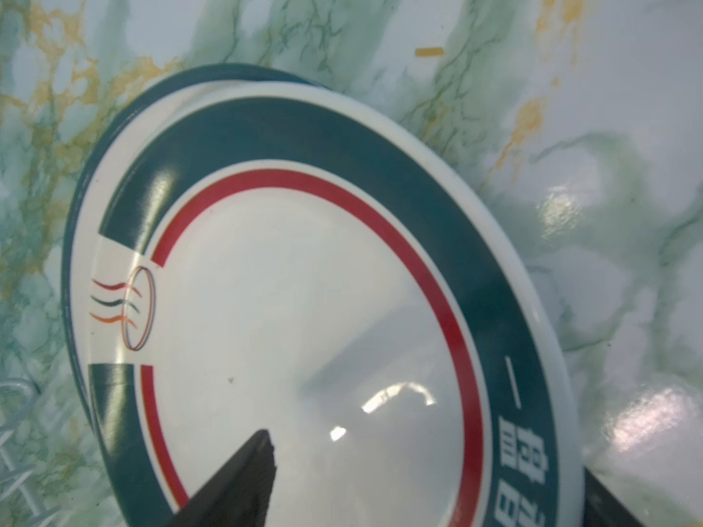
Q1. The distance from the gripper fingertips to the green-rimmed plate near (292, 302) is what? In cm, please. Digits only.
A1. 5.6

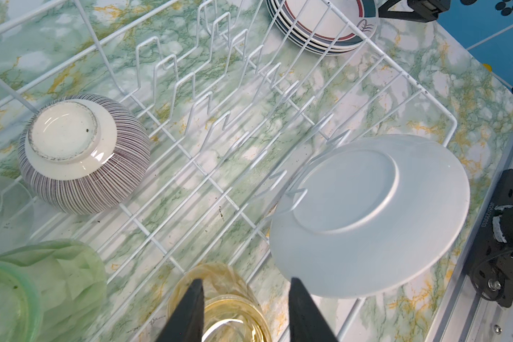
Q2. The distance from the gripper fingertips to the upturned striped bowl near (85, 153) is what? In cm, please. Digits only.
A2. 17.2

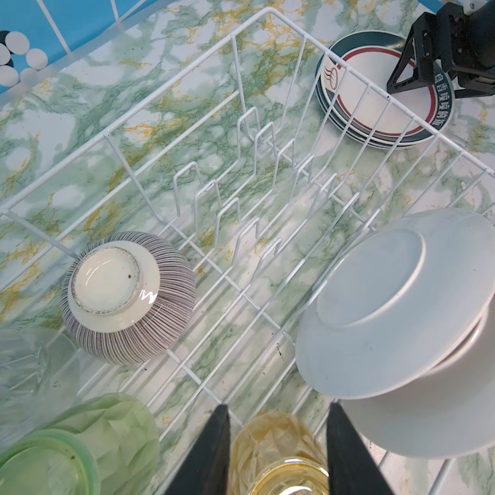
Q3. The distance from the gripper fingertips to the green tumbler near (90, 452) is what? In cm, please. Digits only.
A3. 14.6

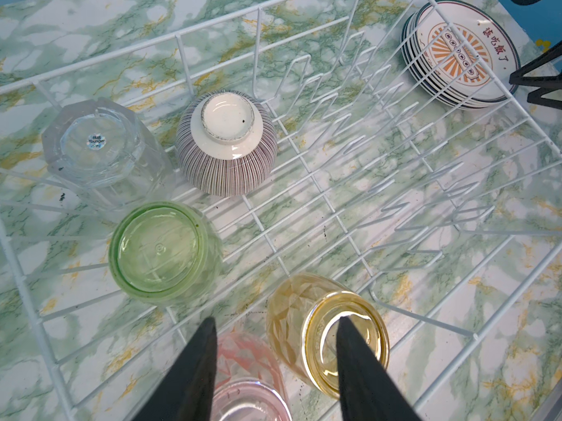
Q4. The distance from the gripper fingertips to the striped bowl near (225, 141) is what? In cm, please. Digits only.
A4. 18.0

